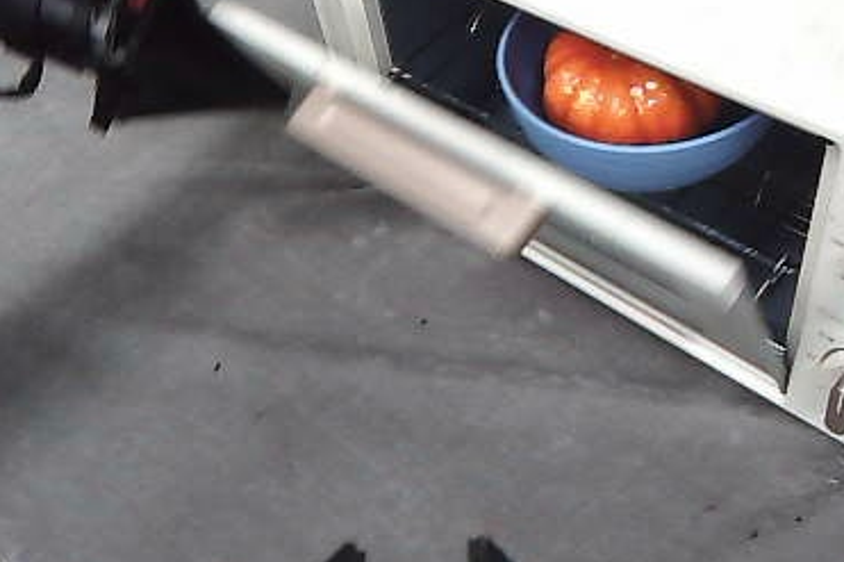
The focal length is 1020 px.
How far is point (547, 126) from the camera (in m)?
0.457
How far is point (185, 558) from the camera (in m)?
0.524
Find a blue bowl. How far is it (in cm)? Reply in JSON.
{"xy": [669, 164], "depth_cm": 43.6}
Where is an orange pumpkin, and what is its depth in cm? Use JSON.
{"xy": [613, 96], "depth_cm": 44.1}
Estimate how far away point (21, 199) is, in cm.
70.8
